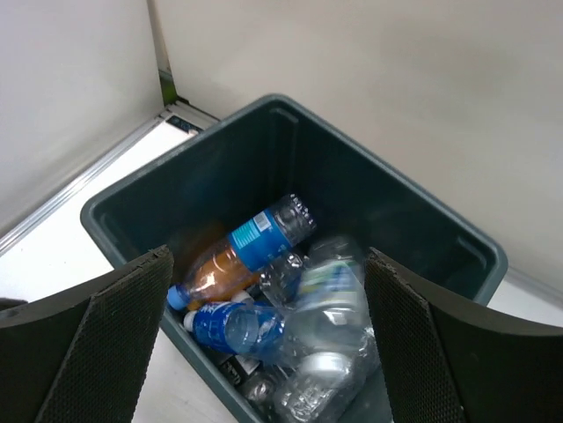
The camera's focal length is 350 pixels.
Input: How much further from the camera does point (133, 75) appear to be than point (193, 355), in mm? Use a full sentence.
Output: The range offset of point (133, 75) beyond point (193, 355) is 539 millimeters.
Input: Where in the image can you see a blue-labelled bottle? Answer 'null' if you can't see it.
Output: (262, 231)
